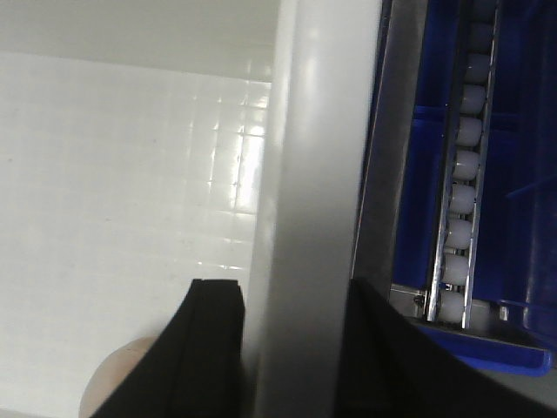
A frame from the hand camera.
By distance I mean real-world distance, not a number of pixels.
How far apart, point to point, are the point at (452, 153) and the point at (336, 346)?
403 mm
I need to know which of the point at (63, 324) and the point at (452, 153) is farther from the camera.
the point at (452, 153)
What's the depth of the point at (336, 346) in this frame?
75 mm
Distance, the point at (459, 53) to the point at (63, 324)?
440 mm
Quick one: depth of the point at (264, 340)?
74 mm
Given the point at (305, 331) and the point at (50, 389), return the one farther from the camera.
the point at (50, 389)
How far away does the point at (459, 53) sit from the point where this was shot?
454 mm
